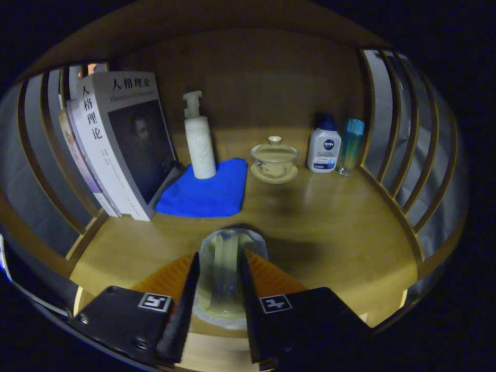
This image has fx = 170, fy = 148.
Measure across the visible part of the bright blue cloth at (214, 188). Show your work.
Physical size ≈ 12.5 cm
Opposite edges: (168, 188), (244, 188)
Size in the image = 244 − 168 = 76 px
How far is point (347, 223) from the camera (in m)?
0.181
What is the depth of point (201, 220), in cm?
23.3
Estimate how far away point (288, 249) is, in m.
0.171
